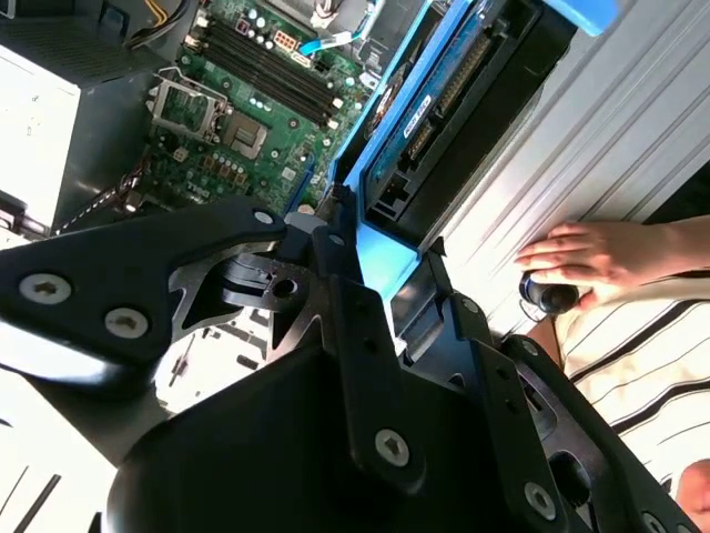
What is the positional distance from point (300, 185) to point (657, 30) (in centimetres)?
36.9

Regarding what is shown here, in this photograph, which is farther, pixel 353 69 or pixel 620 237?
pixel 620 237

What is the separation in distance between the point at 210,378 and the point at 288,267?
0.628 metres

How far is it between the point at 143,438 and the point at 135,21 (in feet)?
1.574

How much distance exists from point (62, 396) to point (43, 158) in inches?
13.91

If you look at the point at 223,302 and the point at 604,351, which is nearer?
the point at 223,302

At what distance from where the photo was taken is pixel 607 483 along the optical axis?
8.8 cm

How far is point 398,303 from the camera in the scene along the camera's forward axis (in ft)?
0.472

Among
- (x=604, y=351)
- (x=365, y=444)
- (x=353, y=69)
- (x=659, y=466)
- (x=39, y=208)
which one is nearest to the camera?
(x=365, y=444)

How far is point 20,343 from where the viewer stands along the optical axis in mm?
60

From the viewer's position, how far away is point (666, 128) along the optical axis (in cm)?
44.2

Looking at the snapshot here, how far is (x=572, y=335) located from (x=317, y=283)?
74.4cm

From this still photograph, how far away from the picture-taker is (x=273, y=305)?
111mm

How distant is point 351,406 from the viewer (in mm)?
68

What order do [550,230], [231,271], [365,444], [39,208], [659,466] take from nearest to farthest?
[365,444]
[231,271]
[39,208]
[550,230]
[659,466]

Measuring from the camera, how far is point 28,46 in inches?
12.37

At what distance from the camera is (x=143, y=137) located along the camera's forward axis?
0.464 meters

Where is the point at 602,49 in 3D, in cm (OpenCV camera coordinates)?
(23.6, -20.3, 41.0)

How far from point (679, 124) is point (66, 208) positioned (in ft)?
1.939

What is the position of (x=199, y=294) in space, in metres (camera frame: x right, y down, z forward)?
(-0.036, 0.007, 0.104)

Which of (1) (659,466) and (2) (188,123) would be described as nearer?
(2) (188,123)

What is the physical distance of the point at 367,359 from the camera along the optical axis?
0.078 metres

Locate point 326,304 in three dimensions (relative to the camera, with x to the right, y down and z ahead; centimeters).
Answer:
(-0.5, 0.8, 9.0)
